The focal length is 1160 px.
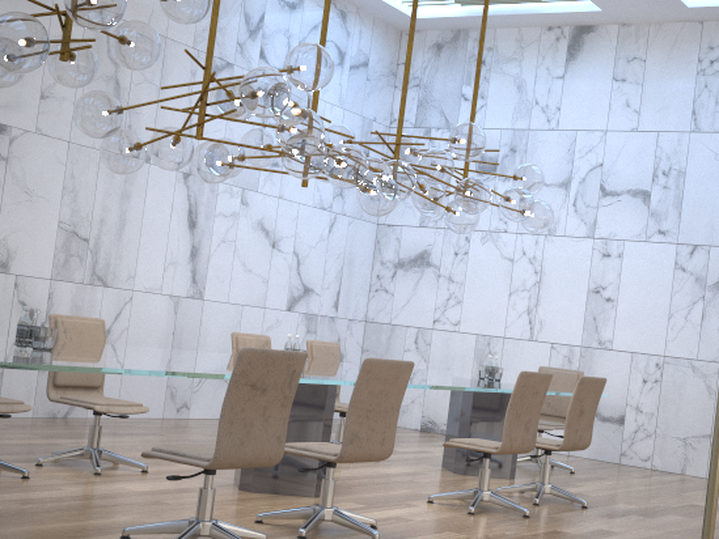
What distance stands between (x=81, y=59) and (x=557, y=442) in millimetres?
4425

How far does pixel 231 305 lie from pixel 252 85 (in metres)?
6.45

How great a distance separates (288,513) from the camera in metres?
6.49

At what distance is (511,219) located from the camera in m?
9.15

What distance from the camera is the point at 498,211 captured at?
13883mm

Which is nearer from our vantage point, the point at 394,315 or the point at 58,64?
the point at 58,64

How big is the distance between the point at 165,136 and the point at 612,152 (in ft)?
23.6

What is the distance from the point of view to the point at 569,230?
13.3 meters

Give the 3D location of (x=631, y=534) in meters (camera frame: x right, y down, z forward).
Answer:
(1.81, 1.76, 7.55)

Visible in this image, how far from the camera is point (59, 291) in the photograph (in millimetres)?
10800

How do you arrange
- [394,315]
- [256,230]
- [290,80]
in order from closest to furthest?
[290,80] → [256,230] → [394,315]

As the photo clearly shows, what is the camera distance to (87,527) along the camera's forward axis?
5859mm

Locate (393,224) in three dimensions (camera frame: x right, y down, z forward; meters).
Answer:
(0.44, -0.57, 14.72)

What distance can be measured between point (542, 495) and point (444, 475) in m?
1.26

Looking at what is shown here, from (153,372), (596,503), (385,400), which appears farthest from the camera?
(596,503)

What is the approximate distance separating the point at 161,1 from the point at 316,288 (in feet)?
24.9

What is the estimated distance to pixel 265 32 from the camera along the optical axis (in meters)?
12.8

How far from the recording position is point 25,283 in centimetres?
1049

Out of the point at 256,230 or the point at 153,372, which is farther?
the point at 256,230

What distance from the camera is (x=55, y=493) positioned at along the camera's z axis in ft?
22.2

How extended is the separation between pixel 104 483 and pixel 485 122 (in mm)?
8094

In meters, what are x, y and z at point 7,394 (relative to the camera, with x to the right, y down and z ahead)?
(-3.05, 1.09, 10.41)

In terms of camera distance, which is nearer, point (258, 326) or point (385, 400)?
point (385, 400)
